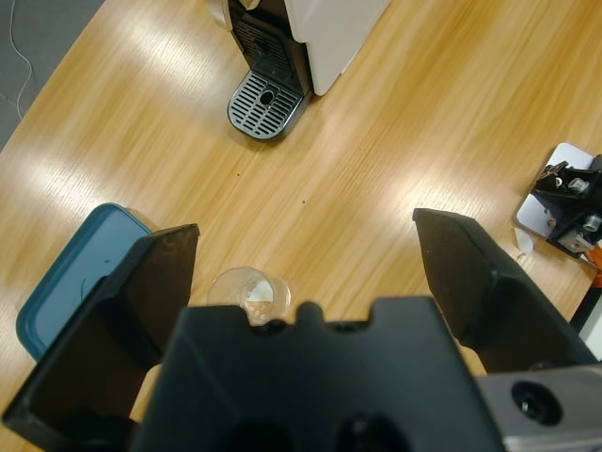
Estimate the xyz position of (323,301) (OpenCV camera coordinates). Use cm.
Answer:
(1.9, 7.0, 33.7)

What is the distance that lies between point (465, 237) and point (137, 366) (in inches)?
4.23

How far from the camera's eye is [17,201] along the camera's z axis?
415 mm

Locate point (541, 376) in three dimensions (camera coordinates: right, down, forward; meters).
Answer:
(0.041, 0.023, 0.048)

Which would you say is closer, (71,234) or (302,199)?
(302,199)

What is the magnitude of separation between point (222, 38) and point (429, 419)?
49.9cm

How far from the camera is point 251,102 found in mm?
353

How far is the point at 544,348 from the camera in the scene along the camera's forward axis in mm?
63

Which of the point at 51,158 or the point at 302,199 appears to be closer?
the point at 302,199

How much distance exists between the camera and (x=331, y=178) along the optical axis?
1.157ft

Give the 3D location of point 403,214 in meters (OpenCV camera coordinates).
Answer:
(0.115, -0.036, 0.335)

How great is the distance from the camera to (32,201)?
41.1 centimetres

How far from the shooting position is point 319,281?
0.341 metres

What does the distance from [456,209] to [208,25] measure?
429 millimetres

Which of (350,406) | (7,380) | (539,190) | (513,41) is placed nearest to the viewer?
(350,406)

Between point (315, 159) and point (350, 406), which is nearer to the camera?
point (350, 406)

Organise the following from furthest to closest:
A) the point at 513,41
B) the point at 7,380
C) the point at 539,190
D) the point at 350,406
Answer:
1. the point at 7,380
2. the point at 513,41
3. the point at 539,190
4. the point at 350,406

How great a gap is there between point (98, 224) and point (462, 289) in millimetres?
456

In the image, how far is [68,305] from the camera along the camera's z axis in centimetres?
38.2

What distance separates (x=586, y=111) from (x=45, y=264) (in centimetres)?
73.6

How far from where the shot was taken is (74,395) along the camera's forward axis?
0.200 feet

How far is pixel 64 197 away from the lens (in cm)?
40.4

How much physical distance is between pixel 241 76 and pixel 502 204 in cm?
37.3
